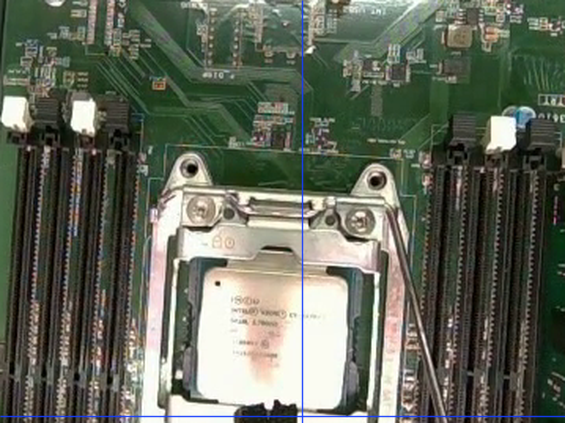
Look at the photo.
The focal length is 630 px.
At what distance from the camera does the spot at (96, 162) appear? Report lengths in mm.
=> 182
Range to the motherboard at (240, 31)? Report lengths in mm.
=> 187
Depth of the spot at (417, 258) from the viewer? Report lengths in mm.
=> 190
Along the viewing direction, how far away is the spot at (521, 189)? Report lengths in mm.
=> 187
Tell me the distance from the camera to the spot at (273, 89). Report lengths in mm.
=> 188
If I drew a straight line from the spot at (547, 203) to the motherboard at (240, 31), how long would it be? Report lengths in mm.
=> 102
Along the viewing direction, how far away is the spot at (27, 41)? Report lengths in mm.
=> 185
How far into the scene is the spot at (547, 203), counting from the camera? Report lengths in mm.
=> 186
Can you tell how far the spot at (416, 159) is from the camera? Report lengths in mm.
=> 190
